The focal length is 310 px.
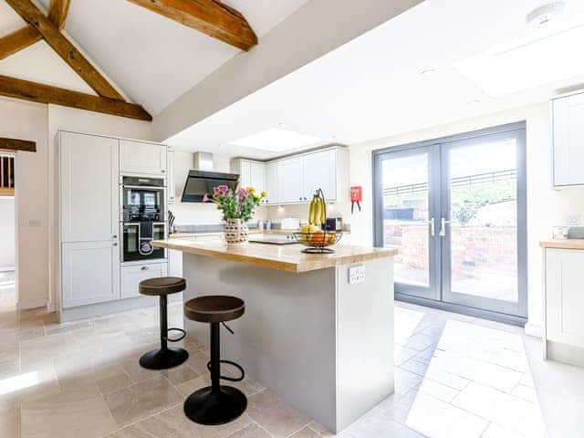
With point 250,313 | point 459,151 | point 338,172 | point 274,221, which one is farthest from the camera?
point 274,221

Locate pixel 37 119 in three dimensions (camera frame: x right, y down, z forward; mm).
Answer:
(-3431, -1349, 4199)

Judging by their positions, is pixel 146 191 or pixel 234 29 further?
pixel 146 191

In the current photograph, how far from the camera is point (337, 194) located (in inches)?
190

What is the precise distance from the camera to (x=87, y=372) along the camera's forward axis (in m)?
2.45

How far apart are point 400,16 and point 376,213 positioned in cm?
333

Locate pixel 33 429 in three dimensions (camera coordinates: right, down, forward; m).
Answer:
(-1.49, 1.21, 1.79)

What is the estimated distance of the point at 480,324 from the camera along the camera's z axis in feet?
11.5

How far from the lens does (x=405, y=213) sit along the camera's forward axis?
14.7ft

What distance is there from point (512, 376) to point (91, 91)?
18.6 ft

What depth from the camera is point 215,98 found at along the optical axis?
3.36m

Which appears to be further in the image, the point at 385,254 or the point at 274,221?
the point at 274,221

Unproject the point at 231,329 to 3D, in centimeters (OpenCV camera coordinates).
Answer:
(-49, 90, 253)

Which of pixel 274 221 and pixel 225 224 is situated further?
pixel 274 221

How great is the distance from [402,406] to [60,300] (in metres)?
3.81

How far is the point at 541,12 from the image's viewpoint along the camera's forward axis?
5.63 ft

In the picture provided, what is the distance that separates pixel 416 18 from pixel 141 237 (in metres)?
3.96

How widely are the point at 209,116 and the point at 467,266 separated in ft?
11.8

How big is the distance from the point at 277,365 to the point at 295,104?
2373 millimetres

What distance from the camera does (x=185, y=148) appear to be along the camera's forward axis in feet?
16.6

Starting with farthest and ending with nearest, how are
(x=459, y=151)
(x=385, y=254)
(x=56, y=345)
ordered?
1. (x=459, y=151)
2. (x=56, y=345)
3. (x=385, y=254)

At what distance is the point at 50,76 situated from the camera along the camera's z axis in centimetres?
404

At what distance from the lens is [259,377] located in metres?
2.27
